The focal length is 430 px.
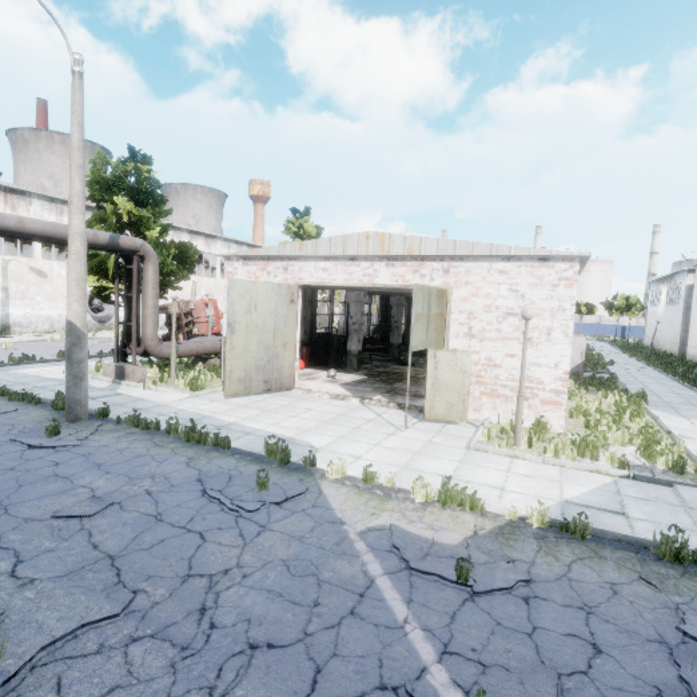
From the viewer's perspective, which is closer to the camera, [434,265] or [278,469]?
[278,469]

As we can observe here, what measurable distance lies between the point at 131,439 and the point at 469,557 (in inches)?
305

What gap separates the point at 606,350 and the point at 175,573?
4858 centimetres

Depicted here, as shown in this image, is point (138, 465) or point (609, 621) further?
point (138, 465)

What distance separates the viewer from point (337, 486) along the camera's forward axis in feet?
25.9

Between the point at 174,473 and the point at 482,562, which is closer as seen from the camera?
the point at 482,562

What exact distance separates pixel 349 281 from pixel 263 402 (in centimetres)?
502

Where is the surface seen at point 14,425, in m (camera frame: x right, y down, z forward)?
(-8.11, 1.85, 10.46)

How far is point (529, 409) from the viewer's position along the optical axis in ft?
41.1

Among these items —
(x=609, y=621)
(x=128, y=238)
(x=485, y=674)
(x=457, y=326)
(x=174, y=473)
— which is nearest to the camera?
(x=485, y=674)

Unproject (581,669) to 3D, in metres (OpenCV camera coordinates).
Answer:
(2.21, 3.04, 4.12)

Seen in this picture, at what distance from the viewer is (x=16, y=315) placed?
29.5 m

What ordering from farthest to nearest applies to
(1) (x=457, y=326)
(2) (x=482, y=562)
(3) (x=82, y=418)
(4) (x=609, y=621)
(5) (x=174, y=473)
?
(1) (x=457, y=326) → (3) (x=82, y=418) → (5) (x=174, y=473) → (2) (x=482, y=562) → (4) (x=609, y=621)

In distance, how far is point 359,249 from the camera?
1423 cm

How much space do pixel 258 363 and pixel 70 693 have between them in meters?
11.5

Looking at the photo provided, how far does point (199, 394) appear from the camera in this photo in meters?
14.6

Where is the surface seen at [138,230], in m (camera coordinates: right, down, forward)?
(-8.36, -4.72, 16.92)

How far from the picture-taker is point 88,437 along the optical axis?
389 inches

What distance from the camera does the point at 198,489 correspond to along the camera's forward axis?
7510 millimetres

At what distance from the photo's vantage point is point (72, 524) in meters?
6.21

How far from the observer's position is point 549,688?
12.5 ft

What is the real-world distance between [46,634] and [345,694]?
9.42 feet

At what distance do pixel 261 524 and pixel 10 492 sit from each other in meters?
4.27
